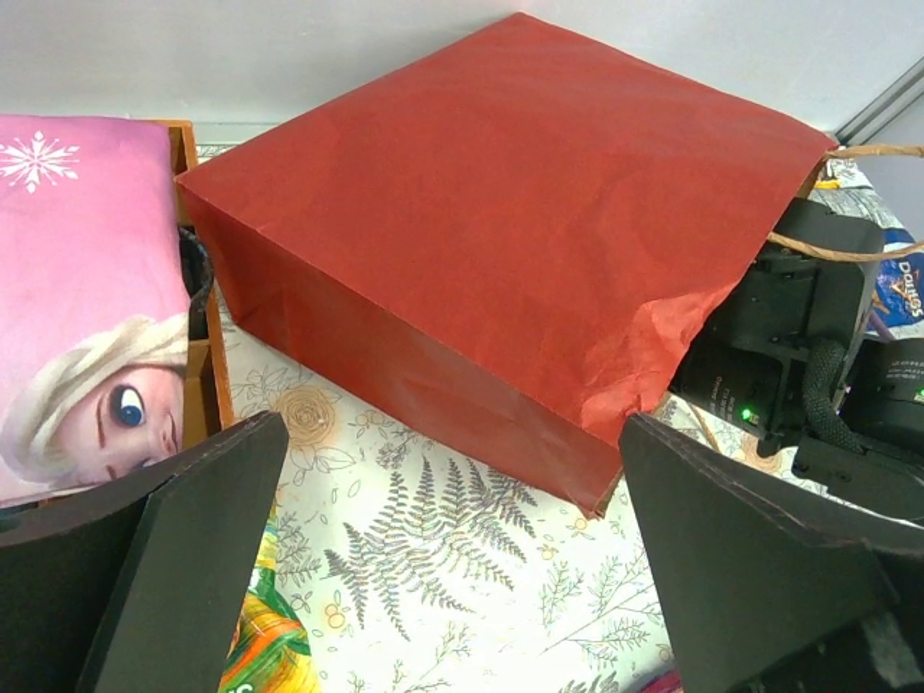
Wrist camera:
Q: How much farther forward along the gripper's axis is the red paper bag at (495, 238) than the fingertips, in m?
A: 0.130
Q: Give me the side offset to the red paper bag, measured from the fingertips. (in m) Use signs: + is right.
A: 0.019
